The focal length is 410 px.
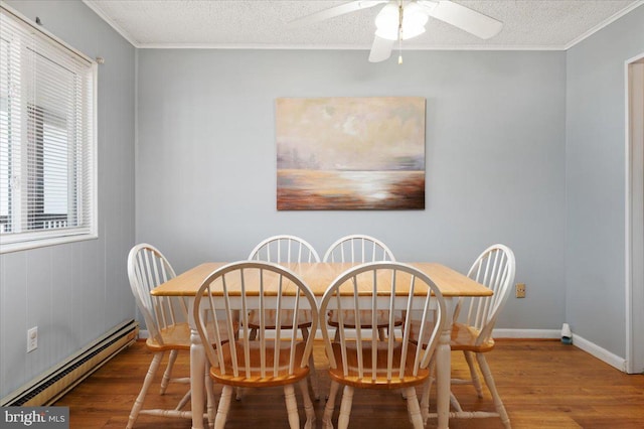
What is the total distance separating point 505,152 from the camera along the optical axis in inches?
131

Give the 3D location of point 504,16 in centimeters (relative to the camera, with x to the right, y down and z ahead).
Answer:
(126, -136, 284)

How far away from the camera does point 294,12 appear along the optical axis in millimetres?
2779

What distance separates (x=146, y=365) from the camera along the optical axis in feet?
9.11

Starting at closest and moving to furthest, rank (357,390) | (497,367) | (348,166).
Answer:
1. (357,390)
2. (497,367)
3. (348,166)

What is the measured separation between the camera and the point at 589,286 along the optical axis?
3.09 m

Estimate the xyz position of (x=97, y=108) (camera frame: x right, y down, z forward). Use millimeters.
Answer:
(-1513, -714, 2773)

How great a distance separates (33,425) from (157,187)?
6.19 ft

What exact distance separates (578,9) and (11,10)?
330 cm

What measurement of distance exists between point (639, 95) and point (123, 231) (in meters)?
3.73

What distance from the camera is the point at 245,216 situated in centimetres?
335

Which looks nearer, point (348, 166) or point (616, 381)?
point (616, 381)

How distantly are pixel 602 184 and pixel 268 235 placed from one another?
2499 millimetres

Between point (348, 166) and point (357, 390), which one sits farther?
point (348, 166)

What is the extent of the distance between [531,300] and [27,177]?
358 cm

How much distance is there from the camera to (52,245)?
7.44 feet

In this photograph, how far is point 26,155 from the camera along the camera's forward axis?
2.15 m

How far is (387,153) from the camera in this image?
3.29 meters

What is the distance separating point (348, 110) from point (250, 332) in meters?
1.84

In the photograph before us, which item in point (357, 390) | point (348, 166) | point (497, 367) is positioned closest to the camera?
point (357, 390)

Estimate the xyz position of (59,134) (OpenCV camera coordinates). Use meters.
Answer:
(-1.56, -0.48, 2.45)

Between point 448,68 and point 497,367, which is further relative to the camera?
point 448,68

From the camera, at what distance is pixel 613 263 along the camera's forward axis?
9.27 ft
